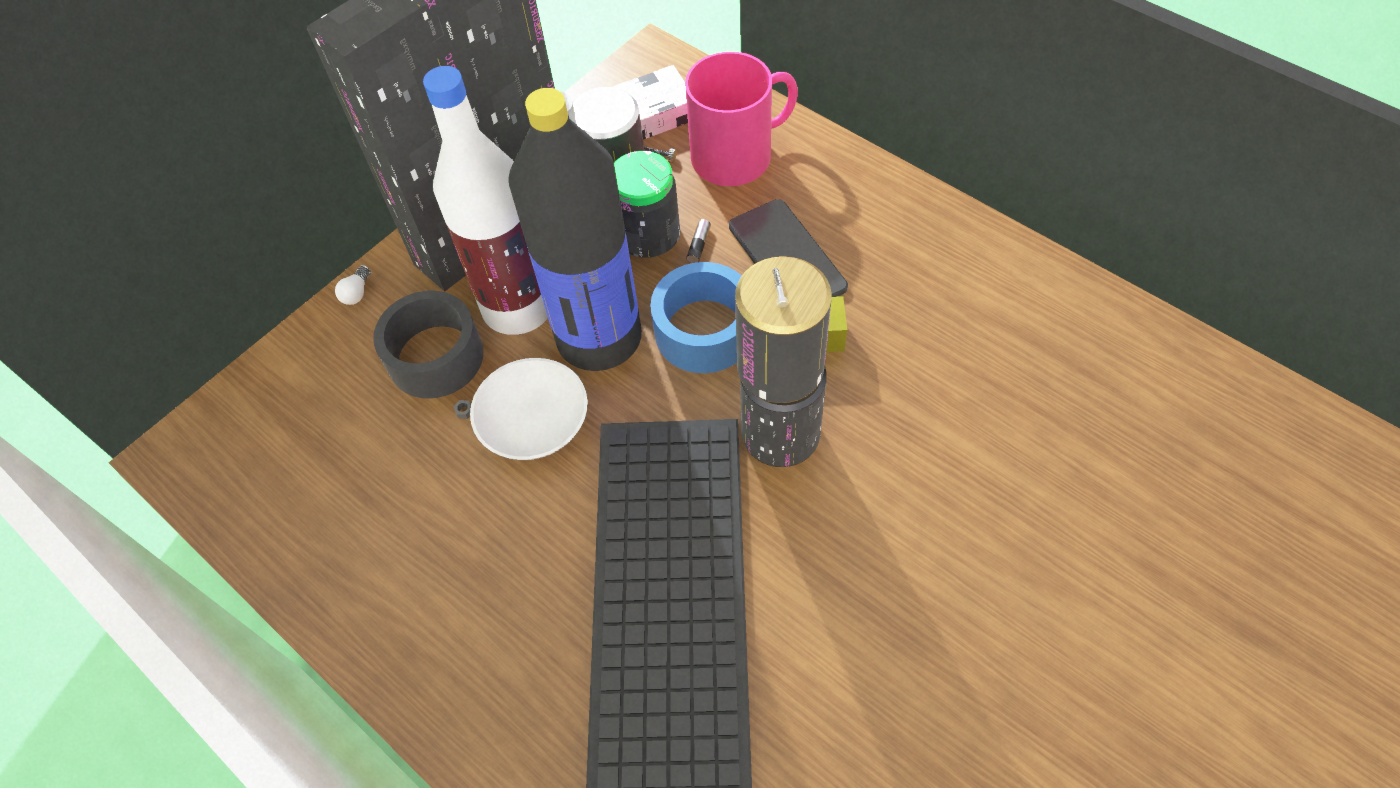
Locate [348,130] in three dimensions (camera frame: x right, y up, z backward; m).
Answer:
(-0.484, 0.363, -1.428)

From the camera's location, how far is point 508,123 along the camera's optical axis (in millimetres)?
1005

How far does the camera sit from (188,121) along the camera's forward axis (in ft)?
4.032

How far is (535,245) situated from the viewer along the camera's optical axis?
34.49 inches

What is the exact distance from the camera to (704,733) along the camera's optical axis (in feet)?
2.705

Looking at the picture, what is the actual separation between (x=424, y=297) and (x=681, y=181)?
1.035ft

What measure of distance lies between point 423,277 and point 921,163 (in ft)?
2.327

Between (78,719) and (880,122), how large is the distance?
4.633 feet

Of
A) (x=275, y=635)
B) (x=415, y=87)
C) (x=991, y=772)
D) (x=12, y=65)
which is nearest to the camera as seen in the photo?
(x=991, y=772)

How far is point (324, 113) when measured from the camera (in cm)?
137.9

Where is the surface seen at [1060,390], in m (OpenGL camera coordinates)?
(0.345, 0.003, -0.991)

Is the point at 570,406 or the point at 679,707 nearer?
the point at 679,707

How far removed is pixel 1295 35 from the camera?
2081 mm

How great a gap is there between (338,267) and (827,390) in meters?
0.887

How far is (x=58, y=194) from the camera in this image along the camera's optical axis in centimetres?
115.3

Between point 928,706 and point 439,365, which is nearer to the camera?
point 928,706

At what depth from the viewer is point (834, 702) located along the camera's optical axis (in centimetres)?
84.9
